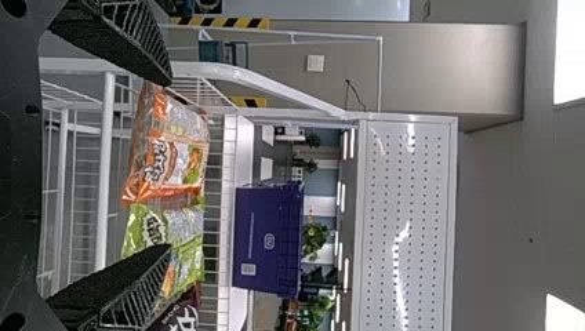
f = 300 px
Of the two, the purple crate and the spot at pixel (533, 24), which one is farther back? The spot at pixel (533, 24).
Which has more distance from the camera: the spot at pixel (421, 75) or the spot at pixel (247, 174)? The spot at pixel (421, 75).
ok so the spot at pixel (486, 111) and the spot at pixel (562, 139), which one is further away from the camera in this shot The spot at pixel (486, 111).
